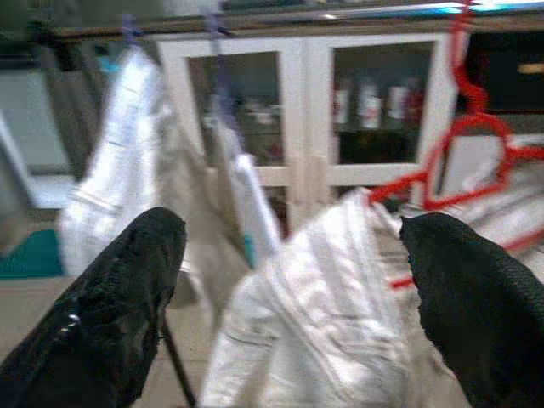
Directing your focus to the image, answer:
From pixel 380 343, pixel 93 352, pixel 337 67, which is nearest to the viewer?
pixel 93 352

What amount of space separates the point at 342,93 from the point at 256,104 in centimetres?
24.0

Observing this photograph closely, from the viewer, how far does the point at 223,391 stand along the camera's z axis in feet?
0.85

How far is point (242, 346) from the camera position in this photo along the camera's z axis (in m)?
0.25

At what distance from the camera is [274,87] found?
0.93m

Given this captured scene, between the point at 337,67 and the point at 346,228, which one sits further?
the point at 337,67

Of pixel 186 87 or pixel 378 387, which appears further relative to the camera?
pixel 186 87

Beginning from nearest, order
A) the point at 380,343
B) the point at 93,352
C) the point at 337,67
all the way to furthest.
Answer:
1. the point at 93,352
2. the point at 380,343
3. the point at 337,67

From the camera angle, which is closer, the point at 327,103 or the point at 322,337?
the point at 322,337

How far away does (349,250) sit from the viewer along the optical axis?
0.717ft

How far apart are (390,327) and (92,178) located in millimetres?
305

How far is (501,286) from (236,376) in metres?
0.23

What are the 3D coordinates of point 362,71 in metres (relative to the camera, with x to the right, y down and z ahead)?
(0.239, -0.326, 0.889)

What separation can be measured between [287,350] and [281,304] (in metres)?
0.03

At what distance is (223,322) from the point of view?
0.809 ft

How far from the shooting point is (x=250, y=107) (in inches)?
38.75

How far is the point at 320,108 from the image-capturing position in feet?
3.04

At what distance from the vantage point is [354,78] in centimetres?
90.2

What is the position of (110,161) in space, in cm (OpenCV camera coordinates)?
(-16.2, -3.6, 35.0)

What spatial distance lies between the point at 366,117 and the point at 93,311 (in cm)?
96.1

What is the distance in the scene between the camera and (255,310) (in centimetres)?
23.8

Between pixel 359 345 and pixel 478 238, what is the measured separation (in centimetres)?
13.9

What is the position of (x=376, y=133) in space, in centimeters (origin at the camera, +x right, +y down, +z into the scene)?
(29.7, -17.8, 95.6)
